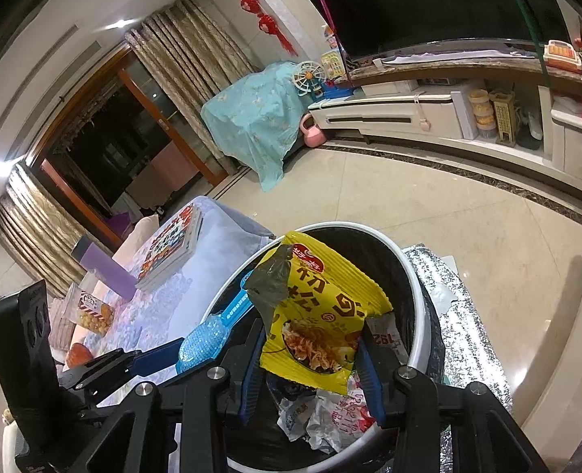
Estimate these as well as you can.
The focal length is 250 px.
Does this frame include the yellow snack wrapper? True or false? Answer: true
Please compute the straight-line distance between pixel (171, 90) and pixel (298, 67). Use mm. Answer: about 1357 millimeters
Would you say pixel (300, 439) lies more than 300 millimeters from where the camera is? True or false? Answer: false
